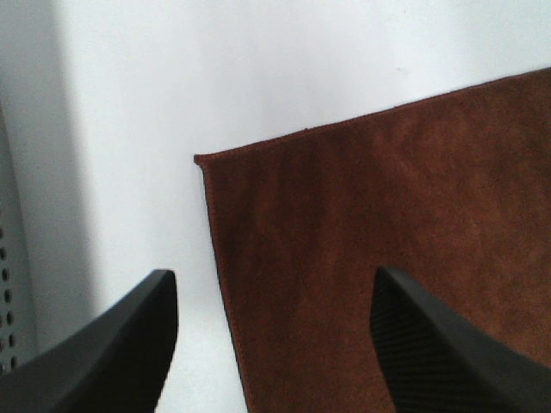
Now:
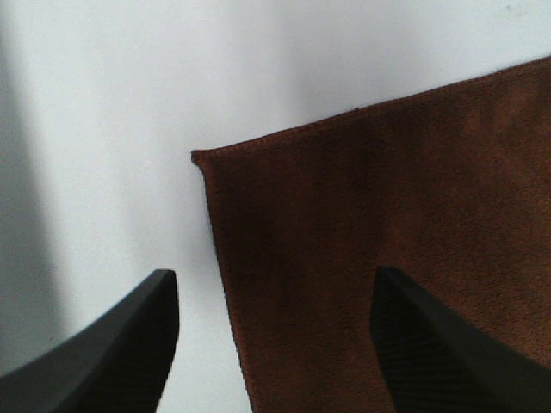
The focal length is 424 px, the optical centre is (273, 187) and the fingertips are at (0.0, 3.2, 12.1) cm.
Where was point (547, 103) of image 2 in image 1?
[425, 127]
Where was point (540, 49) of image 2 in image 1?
[419, 95]
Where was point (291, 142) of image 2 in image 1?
[263, 150]
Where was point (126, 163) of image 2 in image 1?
[144, 166]
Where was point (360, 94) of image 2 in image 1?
[308, 117]
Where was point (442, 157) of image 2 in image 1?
[360, 160]
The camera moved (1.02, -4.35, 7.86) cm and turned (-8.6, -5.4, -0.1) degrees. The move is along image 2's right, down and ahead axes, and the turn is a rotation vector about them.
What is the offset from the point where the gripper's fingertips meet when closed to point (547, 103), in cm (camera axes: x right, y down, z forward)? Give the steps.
In image 1: (425, 127)
Lens distortion: small
Without the rotation = (425, 127) rotated by (8.6, 5.4, 0.1) degrees = (478, 57)
Disparity in x = 478 − 547 = -69 px
Pixels from centre = 478 − 273 = 205 px
Depth = (focal length × move right − pixels from centre × move ahead) / disparity = (424 × 1.02 − 205 × 7.86) / (-69) = (432.48 − 1611.3) / (-69) = -1178.82 / (-69) = 17.1 cm
Right of the camera ≈ 10.9 cm
Down from the camera ≈ -3.3 cm
From the fingertips = (right, down, depth) − fingertips = (10.9, -3.3, 17.1) − (0.0, 3.2, 12.1) = (10.9, -6.5, 5.0) cm
Would closing now pinch that exact spot? no
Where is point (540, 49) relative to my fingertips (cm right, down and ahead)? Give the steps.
In image 1: (419, 95)
Lens distortion: small
Without the rotation = (419, 95) rotated by (8.6, 5.4, 0.1) degrees = (474, 21)
Disparity in x = 474 − 540 = -66 px
Pixels from centre = 474 − 273 = 201 px
Depth = (focal length × move right − pixels from centre × move ahead) / disparity = (424 × 1.02 − 201 × 7.86) / (-66) = (432.48 − 1579.86) / (-66) = -1147.38 / (-66) = 17.4 cm
Right of the camera ≈ 10.8 cm
Down from the camera ≈ -5.6 cm
From the fingertips = (right, down, depth) − fingertips = (10.8, -5.6, 17.4) − (0.0, 3.2, 12.1) = (10.8, -8.8, 5.3) cm
Would closing now pinch that exact spot? no
